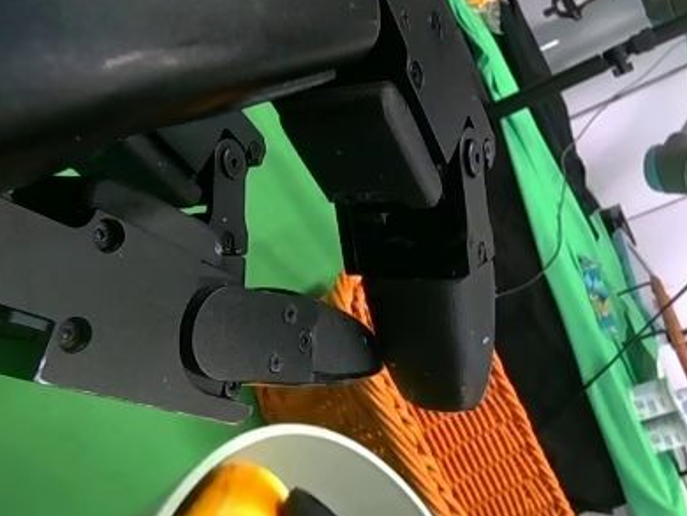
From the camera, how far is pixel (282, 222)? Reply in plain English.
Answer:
Maybe 1.6 ft.
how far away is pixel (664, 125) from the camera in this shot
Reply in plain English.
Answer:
I'd estimate 5.8 ft.
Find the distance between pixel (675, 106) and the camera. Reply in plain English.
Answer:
About 5.7 ft.
